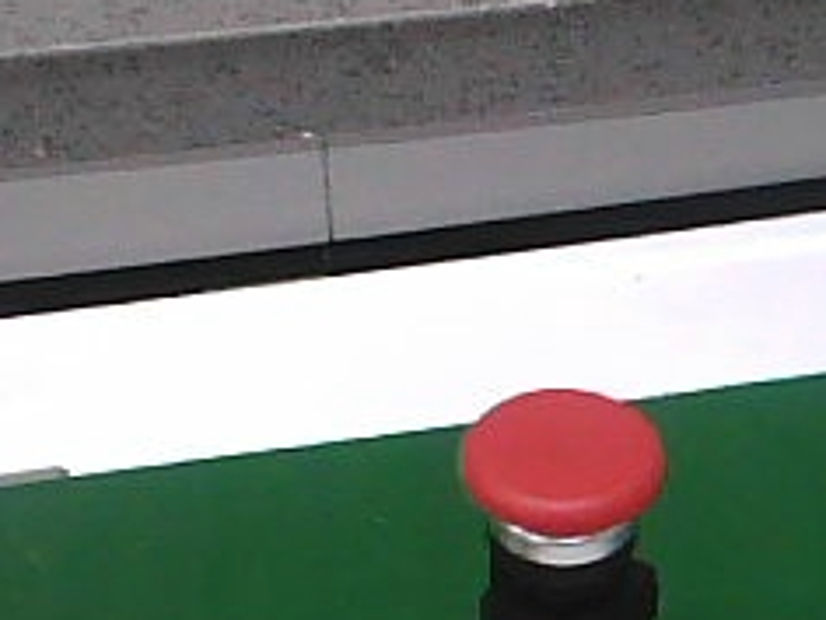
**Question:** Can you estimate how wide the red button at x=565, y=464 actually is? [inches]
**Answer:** Edge to edge, the red button at x=565, y=464 spans 1.4 inches.

